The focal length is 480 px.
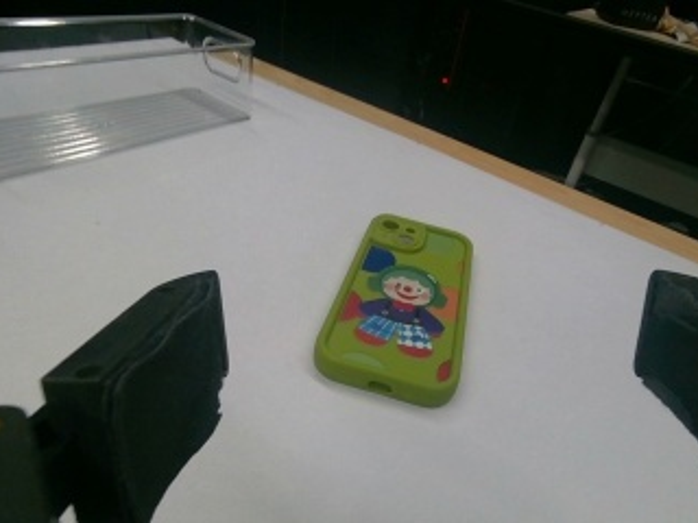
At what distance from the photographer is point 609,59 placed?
1432 mm

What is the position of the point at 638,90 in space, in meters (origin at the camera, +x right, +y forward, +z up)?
(0.933, 1.452, 0.554)

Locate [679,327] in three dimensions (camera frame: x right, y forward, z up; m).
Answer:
(0.057, 0.077, -0.011)

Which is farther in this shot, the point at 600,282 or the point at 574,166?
the point at 574,166

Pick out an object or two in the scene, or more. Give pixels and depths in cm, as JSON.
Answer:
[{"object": "matt green phone case", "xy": [398, 308], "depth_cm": 26.8}]

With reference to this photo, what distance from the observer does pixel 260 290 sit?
0.28 metres

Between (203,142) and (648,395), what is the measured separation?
386 millimetres

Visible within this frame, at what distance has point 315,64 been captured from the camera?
1646mm

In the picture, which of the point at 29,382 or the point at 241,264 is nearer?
the point at 29,382

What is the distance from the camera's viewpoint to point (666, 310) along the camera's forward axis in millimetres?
80

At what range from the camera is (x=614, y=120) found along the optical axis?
1.52 metres

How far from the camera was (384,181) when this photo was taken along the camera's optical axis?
0.42 metres

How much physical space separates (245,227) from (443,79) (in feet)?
6.16

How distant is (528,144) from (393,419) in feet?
5.62

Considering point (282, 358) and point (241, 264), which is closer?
point (282, 358)

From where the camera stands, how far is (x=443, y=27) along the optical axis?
186.0 centimetres

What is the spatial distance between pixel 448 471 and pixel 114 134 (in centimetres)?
36.8

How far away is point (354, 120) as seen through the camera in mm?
522
